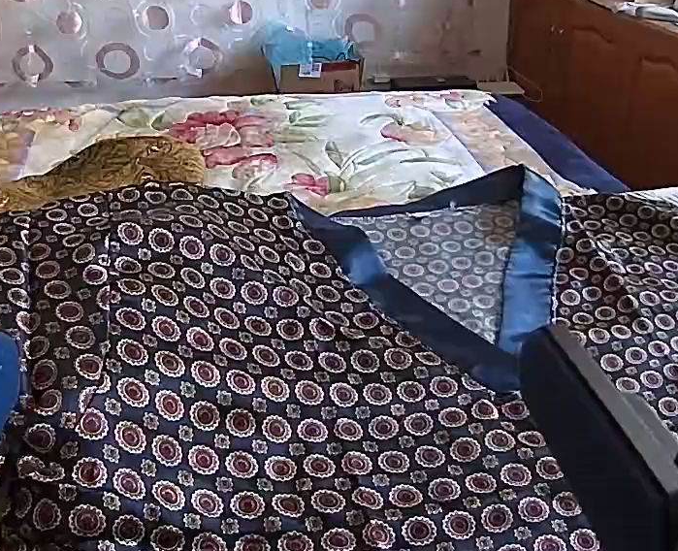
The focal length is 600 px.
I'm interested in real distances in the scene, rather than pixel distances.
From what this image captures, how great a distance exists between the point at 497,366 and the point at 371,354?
0.072 metres

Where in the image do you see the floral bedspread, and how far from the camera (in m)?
(331, 135), 1.265 m

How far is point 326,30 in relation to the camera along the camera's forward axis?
1947mm

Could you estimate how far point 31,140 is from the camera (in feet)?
3.665

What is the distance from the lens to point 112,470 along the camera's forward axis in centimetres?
22.7

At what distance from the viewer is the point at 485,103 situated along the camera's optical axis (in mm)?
1486

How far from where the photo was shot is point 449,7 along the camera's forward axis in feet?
6.487

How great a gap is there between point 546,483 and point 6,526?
241 millimetres

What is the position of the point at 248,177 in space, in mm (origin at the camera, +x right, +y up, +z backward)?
(-167, 182, -1092)

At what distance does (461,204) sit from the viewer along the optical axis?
1.596 ft

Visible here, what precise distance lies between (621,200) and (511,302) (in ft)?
0.590

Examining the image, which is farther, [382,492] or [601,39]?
[601,39]

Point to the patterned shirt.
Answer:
[282,436]

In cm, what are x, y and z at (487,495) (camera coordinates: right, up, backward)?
(7.0, -10.3, -25.9)

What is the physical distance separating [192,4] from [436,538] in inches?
75.49

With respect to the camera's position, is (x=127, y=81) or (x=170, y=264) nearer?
(x=170, y=264)

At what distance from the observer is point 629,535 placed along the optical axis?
0.240ft

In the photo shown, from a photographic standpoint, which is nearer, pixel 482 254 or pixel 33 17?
pixel 482 254

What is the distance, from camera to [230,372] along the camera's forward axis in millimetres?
286
